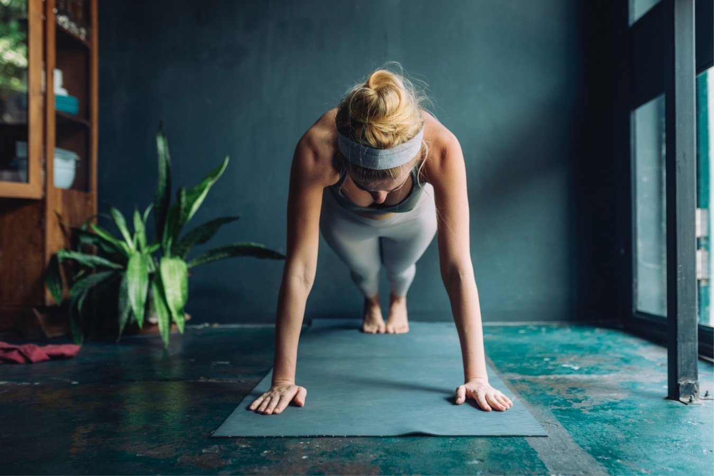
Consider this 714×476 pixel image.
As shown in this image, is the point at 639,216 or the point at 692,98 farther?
the point at 639,216

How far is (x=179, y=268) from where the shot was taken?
2275 millimetres

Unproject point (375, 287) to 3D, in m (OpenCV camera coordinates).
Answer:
(0.09, 0.24, 2.42)

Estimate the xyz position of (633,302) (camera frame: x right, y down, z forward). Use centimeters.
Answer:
(149, 35, 264)

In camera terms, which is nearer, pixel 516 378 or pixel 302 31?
pixel 516 378

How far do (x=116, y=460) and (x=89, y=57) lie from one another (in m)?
2.59

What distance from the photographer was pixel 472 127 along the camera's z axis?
2863mm

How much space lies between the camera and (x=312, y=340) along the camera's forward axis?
2.28 m

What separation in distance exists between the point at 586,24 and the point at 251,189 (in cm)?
218

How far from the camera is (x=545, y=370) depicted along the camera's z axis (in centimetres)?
180

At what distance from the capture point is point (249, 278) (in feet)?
9.47

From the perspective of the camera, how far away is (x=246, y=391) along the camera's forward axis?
156 cm

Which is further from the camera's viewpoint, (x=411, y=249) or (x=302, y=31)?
(x=302, y=31)

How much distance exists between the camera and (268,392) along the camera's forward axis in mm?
1382

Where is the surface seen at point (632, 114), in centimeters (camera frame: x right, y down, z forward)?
(151, -68, 268)

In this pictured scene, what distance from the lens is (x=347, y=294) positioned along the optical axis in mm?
2869

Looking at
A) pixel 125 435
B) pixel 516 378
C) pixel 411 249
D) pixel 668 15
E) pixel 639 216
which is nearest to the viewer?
pixel 125 435

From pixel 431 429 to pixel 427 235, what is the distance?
3.17 ft

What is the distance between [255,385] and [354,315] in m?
1.30

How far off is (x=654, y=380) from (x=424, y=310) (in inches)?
53.2

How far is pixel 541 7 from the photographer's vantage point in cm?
286

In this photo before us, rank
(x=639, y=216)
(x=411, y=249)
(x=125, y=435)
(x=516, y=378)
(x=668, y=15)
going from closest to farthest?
1. (x=125, y=435)
2. (x=668, y=15)
3. (x=516, y=378)
4. (x=411, y=249)
5. (x=639, y=216)

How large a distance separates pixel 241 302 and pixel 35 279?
1.04m
